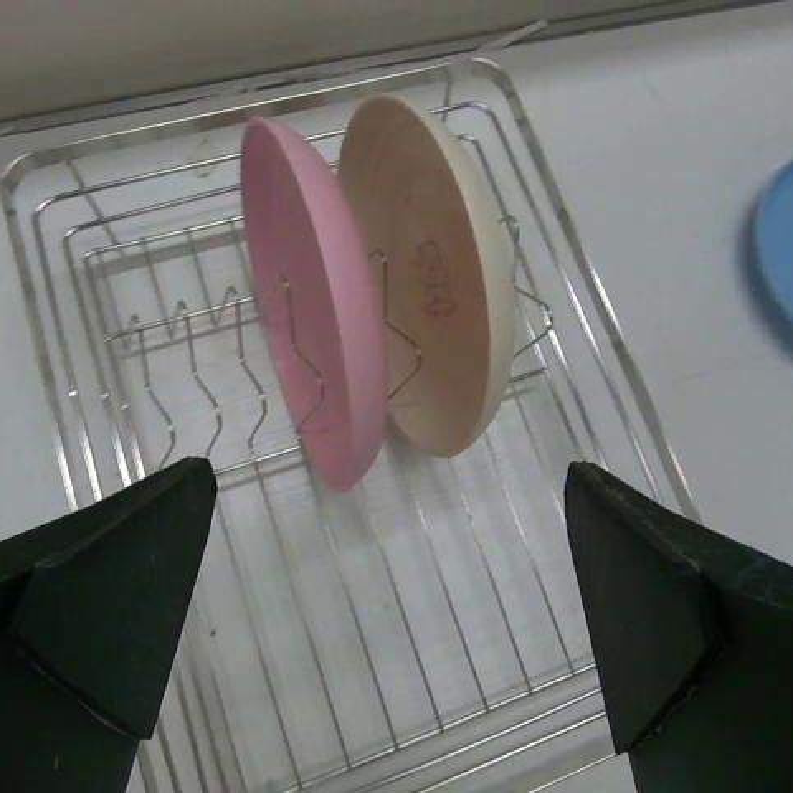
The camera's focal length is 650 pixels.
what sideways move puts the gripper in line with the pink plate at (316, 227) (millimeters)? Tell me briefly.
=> About 33 millimeters left.
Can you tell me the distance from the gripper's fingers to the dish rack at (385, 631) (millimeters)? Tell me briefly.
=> 305 millimeters.
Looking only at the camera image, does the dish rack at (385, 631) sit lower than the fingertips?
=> Yes.
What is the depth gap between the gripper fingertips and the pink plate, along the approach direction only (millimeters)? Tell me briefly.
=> About 139 millimeters.
